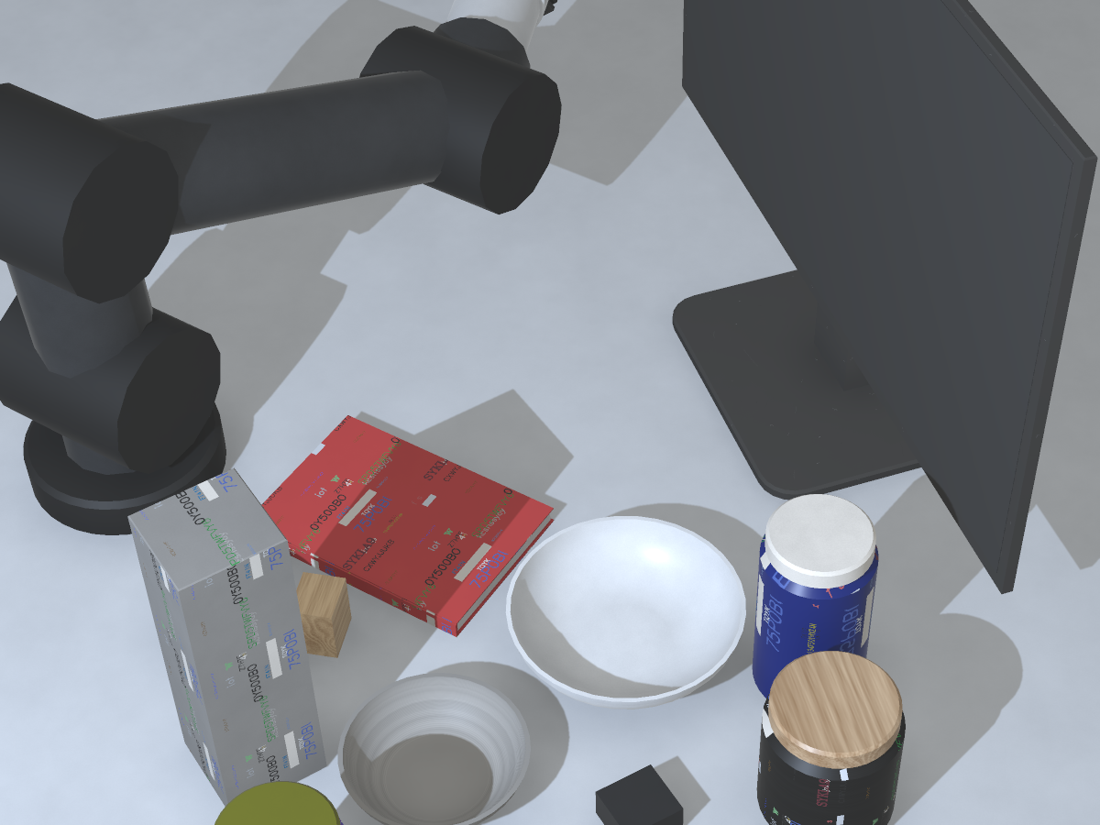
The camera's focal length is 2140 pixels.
The distance from the camera to the jar seen at column 813, row 583 is 1.3 m.
The distance from the camera to the box seen at column 230, row 634 comes out to 1.2 m.
The distance from the camera to point column 177, row 280 comes out to 1.7 m.
Along the camera's viewing axis, point column 464, row 502 is 1.5 m out.
In this photo, of the block seen at column 324, row 612 and point column 435, row 252, the more distant one is point column 435, row 252.
Of point column 412, row 742 and point column 186, row 315, the one in front from the camera's view is point column 412, row 742.
The z-distance from the camera to point column 490, row 593 is 1.5 m.
